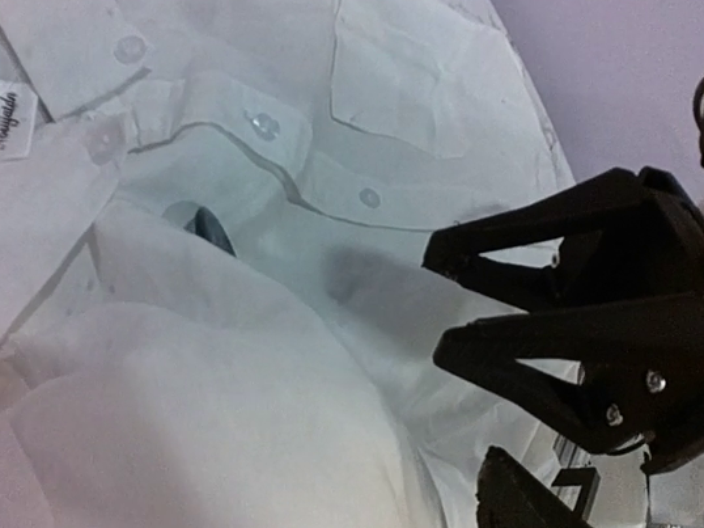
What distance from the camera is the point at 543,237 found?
134 mm

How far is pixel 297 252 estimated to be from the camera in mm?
186

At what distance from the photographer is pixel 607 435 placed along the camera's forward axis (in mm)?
118

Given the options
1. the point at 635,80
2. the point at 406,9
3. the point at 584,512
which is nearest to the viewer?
the point at 584,512

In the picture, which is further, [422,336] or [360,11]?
[360,11]

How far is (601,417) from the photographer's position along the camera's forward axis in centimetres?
12.0

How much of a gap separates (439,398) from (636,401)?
11.1 centimetres

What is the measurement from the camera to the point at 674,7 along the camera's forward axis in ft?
1.407

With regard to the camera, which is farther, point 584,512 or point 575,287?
point 584,512

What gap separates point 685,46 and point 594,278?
1.829ft

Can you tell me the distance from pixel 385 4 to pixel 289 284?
0.790ft

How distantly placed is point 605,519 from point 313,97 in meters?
0.639

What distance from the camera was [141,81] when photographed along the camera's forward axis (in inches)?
5.86

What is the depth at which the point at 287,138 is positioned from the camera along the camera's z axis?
19.0cm

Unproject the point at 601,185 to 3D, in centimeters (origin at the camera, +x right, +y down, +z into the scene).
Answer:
(8.5, -2.6, 13.5)

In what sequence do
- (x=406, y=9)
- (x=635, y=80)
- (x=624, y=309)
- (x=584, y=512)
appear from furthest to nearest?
(x=635, y=80), (x=406, y=9), (x=584, y=512), (x=624, y=309)

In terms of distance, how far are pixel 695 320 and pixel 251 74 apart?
7.74 inches

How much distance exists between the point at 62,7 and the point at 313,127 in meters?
0.128

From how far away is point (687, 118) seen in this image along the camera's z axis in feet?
1.569

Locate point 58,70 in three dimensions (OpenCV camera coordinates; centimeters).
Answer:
(-10.6, -7.0, 12.7)

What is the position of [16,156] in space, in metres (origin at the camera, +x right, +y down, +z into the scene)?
(-0.109, -0.034, 0.114)

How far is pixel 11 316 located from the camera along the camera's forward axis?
4.01 inches
